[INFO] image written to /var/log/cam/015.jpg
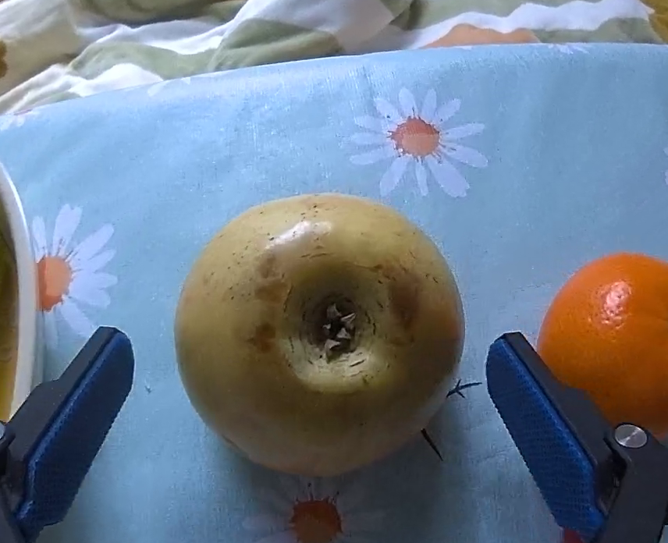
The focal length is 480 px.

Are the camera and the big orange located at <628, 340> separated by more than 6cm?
Yes
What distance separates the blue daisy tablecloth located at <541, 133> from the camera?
18.1cm
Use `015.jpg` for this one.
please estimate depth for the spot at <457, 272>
15.7cm
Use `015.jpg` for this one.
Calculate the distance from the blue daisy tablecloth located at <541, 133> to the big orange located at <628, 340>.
10.9cm
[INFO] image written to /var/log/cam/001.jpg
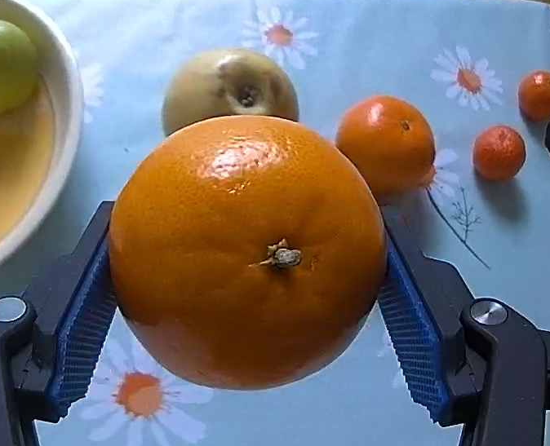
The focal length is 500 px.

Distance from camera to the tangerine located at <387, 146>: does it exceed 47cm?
No
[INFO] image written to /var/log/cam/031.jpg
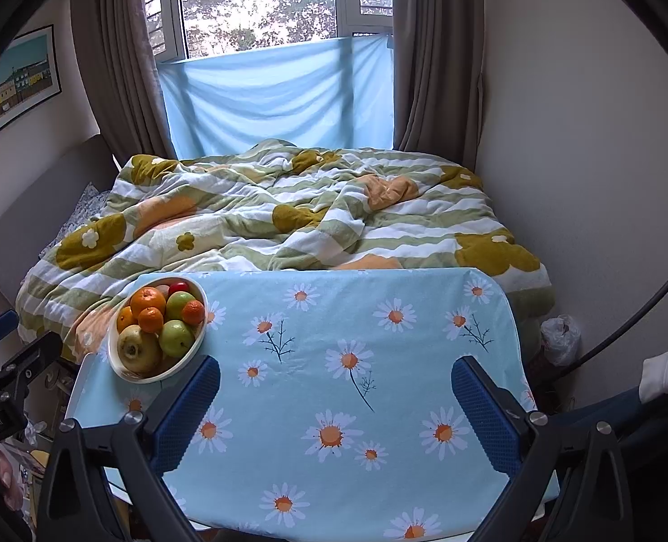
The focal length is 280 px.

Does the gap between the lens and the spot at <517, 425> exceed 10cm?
No
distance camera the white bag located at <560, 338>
59.4cm
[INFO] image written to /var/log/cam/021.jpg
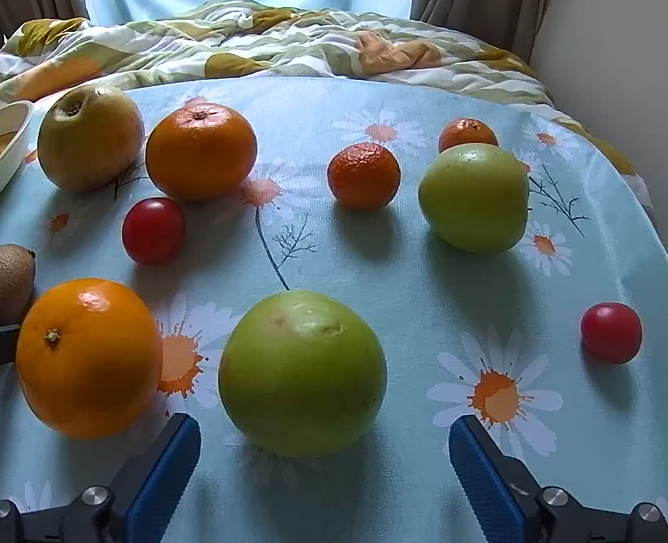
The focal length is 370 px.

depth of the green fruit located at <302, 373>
9.0cm
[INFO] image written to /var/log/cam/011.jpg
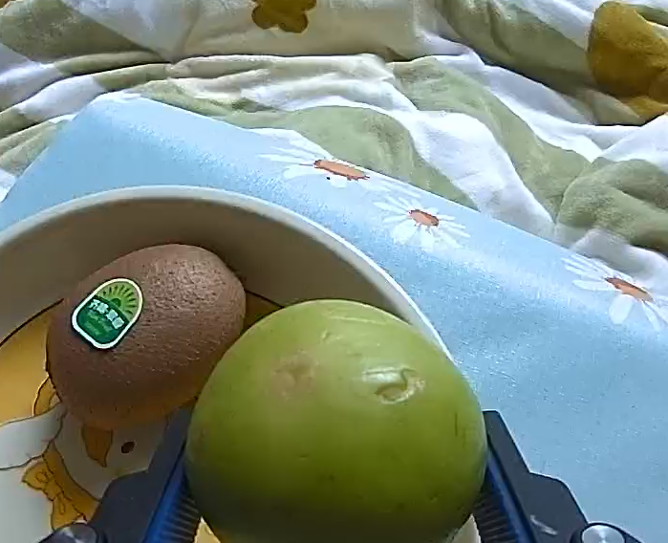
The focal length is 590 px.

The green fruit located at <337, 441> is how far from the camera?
8.0cm
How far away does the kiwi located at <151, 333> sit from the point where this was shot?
15.1cm
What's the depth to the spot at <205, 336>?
15.7cm
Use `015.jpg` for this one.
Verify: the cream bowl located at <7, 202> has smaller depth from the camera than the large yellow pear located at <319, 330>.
No
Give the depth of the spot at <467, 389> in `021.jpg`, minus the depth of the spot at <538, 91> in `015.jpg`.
-5.4cm
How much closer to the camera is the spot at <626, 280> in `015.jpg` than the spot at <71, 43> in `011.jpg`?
43.5cm
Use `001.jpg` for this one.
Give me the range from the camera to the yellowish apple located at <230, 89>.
23.2cm
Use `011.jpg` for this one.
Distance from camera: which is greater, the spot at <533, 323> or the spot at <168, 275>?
The spot at <533, 323>
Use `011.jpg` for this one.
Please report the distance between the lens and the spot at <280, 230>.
17.3cm
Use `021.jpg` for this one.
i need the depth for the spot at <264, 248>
17.3cm
